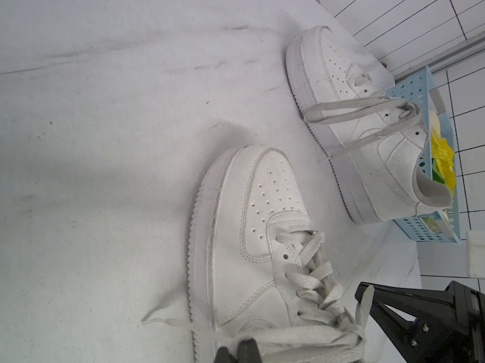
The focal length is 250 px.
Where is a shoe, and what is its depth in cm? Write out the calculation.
Position in the image: (368, 129)
Opposite edges: (320, 26), (410, 216)
Span in pixels = sqrt((410 - 320)^2 + (216 - 26)^2) = 210 px
Real span: about 25.3 cm
Distance = focal length * real span / span in pixels = 250 * 25.3 / 210 = 30.1 cm
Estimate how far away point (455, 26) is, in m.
0.479
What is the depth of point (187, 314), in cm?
19.9
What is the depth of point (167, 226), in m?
0.196
